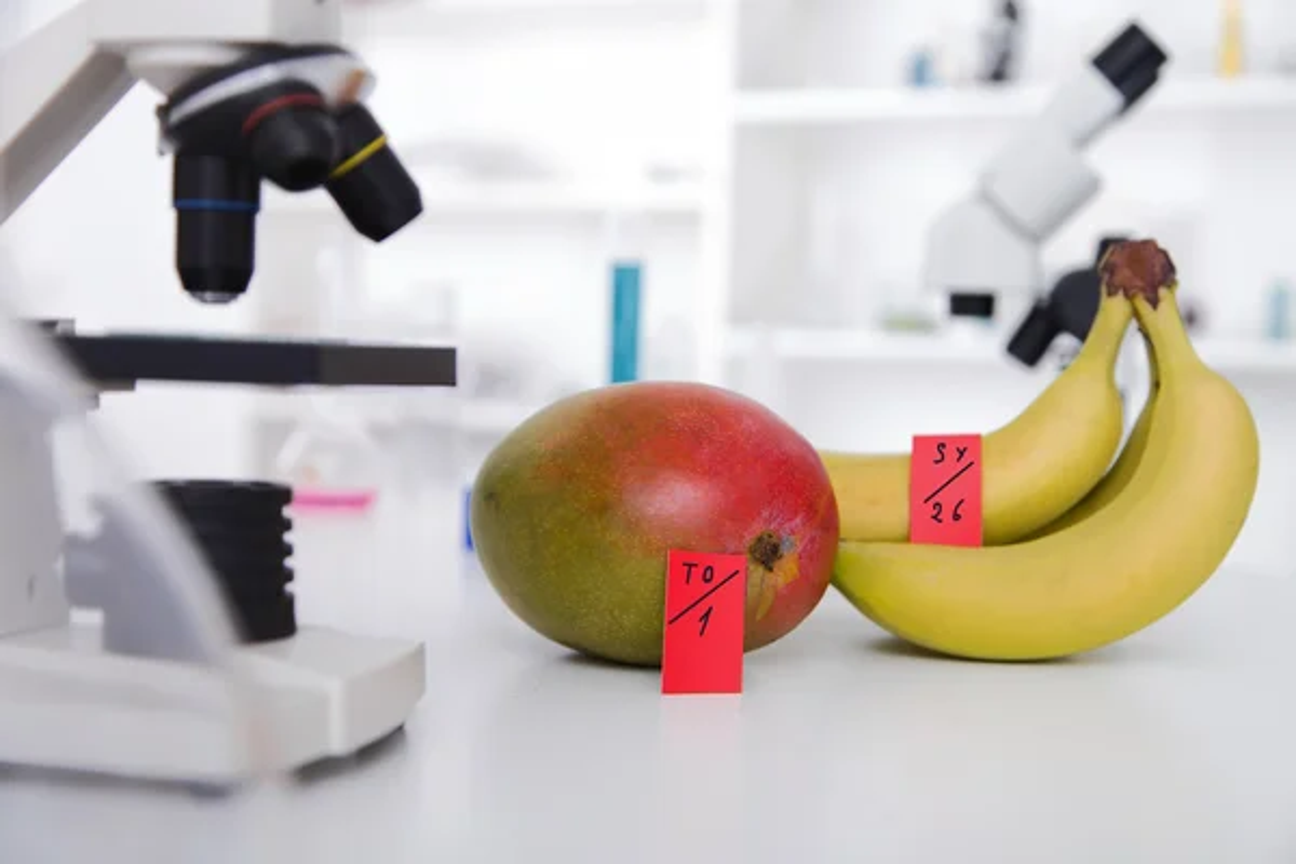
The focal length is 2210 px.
the red sticky note label near (703, 623) distance from viewpoint (centimeters)	71.6
real length of the red sticky note label near (703, 623) (centimeters)	4.5
the black microscope lens near (214, 225) measured width (centimeters)	2.4
required jaw opening for the mango near (651, 504) (centimeters)	9.3
greater camera distance (the white microscope near (1035, 186), the mango near (651, 504))	white microscope
the black microscope lens near (214, 225) length estimate (centimeters)	4.3
estimated width of the red sticky note label near (703, 623) (centimeters)	2.5
